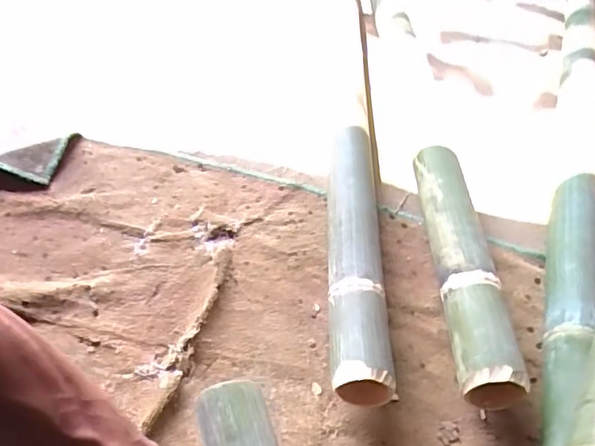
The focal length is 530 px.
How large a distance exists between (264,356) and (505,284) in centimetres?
34.0

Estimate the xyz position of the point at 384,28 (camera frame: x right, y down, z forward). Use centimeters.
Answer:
(17.9, -40.5, 112.7)

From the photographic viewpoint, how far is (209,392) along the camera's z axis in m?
0.501

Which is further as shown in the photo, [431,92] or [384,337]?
[431,92]

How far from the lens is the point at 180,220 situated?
761 mm

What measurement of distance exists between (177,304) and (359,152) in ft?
1.091

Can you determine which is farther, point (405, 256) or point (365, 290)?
point (405, 256)

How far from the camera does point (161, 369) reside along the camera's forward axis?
0.608 m

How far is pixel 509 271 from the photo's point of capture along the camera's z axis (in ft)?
2.462

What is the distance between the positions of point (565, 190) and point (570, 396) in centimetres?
34.4

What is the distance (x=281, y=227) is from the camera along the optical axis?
77.5 cm

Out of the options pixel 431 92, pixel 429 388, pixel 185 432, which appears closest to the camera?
pixel 185 432

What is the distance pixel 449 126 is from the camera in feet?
3.423

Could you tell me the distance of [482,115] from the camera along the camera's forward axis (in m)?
1.039

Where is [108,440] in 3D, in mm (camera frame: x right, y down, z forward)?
(-131, 151, 362)

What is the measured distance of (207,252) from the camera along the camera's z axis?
2.377 ft

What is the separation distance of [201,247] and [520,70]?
2.662 ft

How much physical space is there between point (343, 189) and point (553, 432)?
0.370 m

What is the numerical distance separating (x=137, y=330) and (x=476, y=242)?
432 millimetres

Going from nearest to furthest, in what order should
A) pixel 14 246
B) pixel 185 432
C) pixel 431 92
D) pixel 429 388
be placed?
1. pixel 185 432
2. pixel 429 388
3. pixel 14 246
4. pixel 431 92

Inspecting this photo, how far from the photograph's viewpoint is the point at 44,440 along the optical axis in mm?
346

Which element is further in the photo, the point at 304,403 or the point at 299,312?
the point at 299,312

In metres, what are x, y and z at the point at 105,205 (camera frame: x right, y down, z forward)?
(-0.278, -0.025, 0.757)
